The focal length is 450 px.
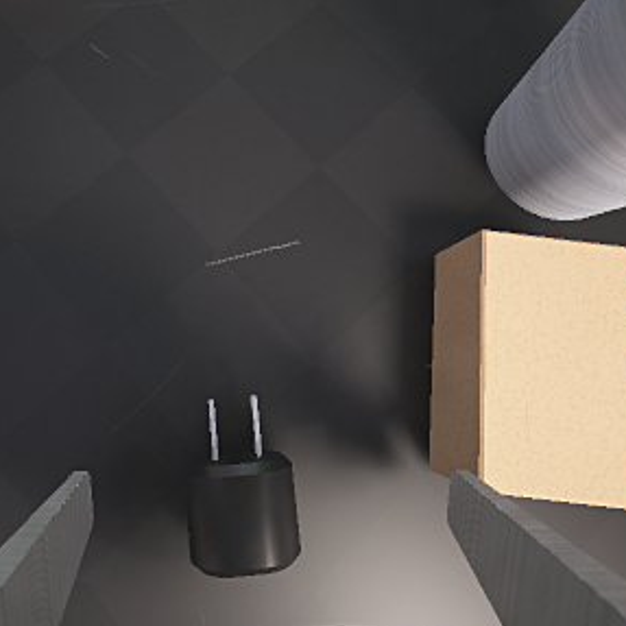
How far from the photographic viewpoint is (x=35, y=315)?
134 mm

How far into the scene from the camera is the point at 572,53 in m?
0.133

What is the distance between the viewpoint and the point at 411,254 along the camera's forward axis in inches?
6.59

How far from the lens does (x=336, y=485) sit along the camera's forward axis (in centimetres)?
15.0

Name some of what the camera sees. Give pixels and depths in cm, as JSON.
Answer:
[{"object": "box", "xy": [537, 369], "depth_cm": 13.9}, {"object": "charger", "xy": [241, 509], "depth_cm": 11.9}]

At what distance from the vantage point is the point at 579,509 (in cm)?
16.7

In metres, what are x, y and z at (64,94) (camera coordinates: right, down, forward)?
(-0.091, -0.080, 0.146)

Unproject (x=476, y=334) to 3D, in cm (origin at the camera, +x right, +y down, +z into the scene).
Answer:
(4.3, 0.5, 13.9)

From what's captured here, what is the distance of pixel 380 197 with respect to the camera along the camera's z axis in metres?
0.168

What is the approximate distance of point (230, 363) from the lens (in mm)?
148

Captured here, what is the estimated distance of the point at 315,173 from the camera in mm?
164
